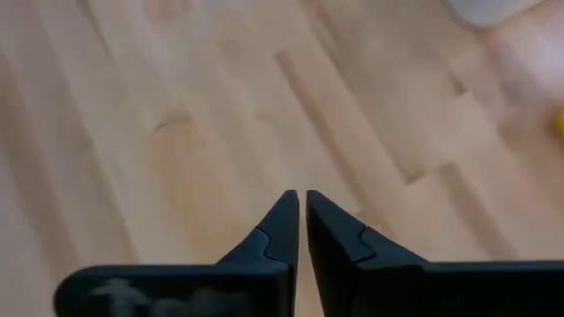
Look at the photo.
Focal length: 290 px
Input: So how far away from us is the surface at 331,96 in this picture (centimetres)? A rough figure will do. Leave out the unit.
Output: 25
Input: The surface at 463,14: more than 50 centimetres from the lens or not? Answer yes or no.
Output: No
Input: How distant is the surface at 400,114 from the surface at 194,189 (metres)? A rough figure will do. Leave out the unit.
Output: 0.18
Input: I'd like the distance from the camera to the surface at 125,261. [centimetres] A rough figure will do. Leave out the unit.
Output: 23
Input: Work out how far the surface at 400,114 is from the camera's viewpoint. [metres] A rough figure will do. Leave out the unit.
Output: 0.24
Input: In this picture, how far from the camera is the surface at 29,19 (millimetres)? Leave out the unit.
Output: 273
